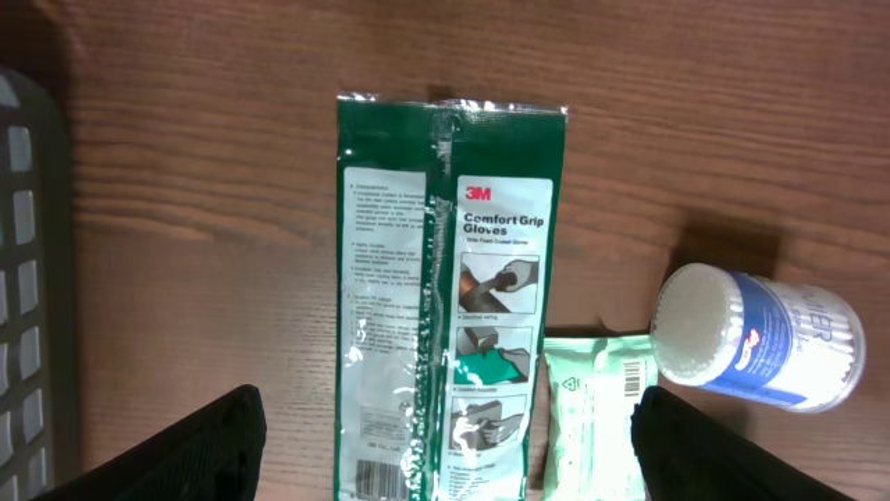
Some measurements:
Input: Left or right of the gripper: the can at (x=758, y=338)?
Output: right
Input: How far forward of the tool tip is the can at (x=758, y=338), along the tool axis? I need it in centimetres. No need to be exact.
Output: 13 cm
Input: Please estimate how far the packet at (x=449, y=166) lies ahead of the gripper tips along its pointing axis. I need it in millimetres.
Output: 200 mm
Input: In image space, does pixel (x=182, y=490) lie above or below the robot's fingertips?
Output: below
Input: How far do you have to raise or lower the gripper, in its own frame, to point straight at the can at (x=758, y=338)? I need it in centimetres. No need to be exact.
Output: down by 8 cm
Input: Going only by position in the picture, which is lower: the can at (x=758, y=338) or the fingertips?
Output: the fingertips
